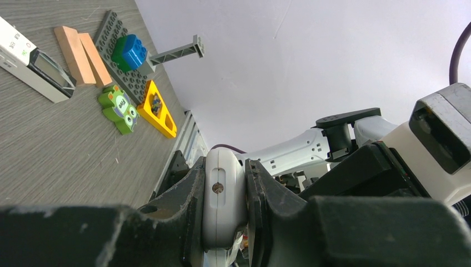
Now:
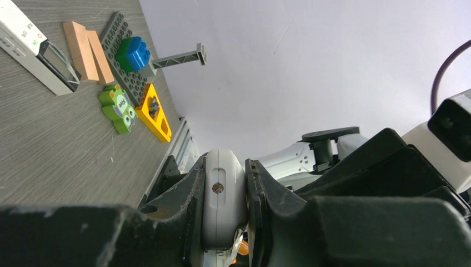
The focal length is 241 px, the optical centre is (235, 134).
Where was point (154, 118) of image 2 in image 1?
[157, 115]
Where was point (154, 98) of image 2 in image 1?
[155, 94]
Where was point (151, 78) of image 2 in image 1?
[151, 75]
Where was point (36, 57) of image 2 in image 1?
[27, 66]
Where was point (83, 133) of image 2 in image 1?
[85, 137]
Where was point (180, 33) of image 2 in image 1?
[177, 25]
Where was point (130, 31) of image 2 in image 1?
[125, 29]
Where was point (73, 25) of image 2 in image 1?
[63, 30]
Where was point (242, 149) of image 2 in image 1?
[252, 138]
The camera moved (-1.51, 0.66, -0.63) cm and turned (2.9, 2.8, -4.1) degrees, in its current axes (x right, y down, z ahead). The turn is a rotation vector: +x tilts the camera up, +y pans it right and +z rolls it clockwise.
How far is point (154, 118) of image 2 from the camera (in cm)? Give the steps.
In image 1: (157, 115)
Lens distortion: small
Without the rotation = (157, 115) rotated by (-2.9, -2.8, 4.1) degrees = (145, 121)
Parallax in x = 145 - 154 = -9 px, too small to triangulate
Estimated depth ≈ 50.6 cm
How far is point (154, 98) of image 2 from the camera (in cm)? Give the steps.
In image 1: (155, 94)
Lens distortion: small
Without the rotation = (155, 94) rotated by (-2.9, -2.8, 4.1) degrees = (145, 100)
Parallax in x = 145 - 154 = -9 px, too small to triangulate
Estimated depth ≈ 49.9 cm
